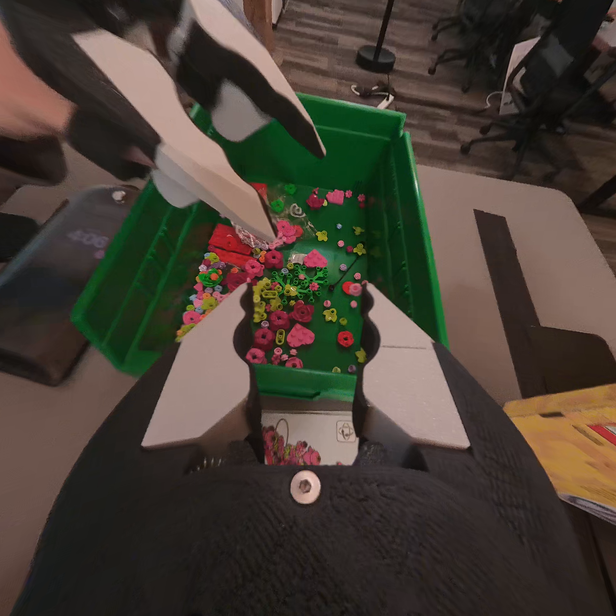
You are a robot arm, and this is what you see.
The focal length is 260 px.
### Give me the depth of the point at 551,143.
Close to 218.5 cm.

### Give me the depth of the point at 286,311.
Close to 26.4 cm.

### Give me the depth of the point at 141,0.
Close to 11.3 cm.

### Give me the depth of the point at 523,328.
Close to 29.1 cm.

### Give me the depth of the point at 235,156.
Close to 32.2 cm.

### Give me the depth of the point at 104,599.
Close to 3.8 cm.

